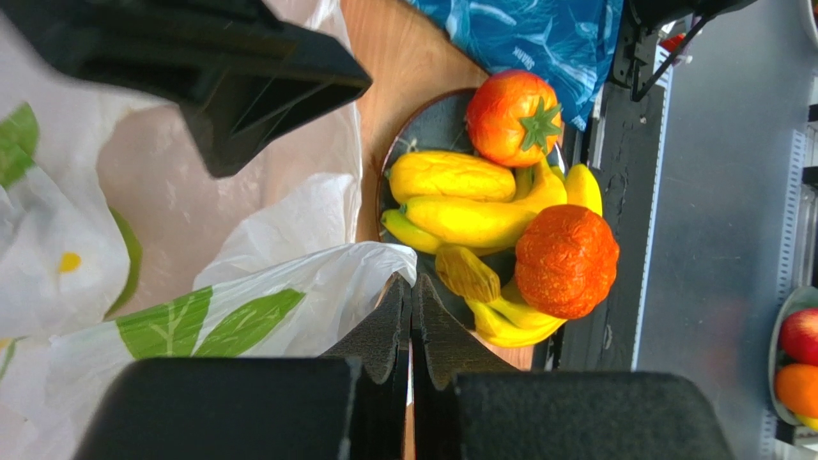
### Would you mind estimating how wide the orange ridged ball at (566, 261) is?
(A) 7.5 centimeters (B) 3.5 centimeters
A

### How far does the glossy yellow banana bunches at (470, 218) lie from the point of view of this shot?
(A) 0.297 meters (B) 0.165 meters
A

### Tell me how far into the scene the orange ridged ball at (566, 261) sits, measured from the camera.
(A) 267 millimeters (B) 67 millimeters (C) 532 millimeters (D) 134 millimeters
A

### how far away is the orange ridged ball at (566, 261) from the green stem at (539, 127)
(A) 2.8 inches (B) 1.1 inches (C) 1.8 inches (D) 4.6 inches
D

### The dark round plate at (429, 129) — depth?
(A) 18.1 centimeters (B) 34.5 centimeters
B

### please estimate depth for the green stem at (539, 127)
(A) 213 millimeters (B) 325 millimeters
B

